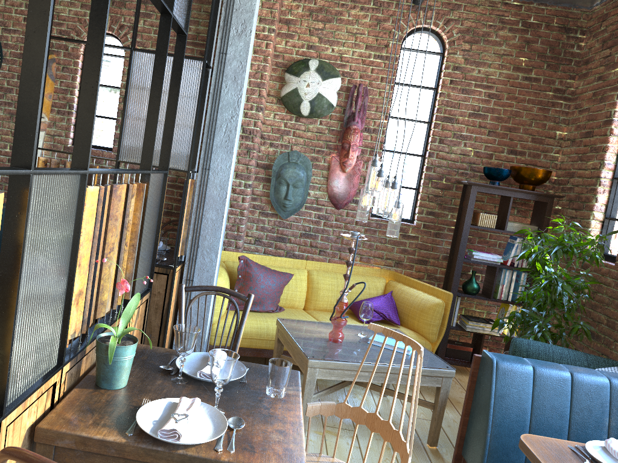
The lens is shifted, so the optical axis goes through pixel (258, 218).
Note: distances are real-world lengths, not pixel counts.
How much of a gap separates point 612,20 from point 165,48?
12.8 ft

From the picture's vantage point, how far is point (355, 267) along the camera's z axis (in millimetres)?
4843

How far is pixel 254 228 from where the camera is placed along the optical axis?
498 centimetres

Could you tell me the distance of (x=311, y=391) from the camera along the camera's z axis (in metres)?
3.01

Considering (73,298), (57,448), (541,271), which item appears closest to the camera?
(57,448)

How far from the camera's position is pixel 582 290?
3.65 meters

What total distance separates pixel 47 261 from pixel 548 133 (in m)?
4.67

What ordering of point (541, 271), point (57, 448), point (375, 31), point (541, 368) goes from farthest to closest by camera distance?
point (375, 31) > point (541, 271) > point (541, 368) > point (57, 448)

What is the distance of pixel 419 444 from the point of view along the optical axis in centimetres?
324

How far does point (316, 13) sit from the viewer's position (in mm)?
4781

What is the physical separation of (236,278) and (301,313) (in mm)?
613

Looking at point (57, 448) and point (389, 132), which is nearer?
point (57, 448)

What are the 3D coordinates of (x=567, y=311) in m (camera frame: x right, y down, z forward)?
(2.21, 0.67, 3.81)

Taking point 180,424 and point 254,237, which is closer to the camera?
point 180,424

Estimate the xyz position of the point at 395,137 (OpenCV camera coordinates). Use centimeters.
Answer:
(127, -75, 495)

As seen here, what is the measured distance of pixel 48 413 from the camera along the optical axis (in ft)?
5.19

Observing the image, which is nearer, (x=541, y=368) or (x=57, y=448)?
(x=57, y=448)

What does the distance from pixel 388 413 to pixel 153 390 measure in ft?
7.67

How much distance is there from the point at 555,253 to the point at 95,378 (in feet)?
10.3

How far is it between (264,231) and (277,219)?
171mm

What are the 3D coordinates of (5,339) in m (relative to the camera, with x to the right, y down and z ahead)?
(-0.60, 0.29, 1.25)

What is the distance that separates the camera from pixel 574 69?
4695 mm

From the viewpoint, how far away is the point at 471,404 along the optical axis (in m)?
2.56
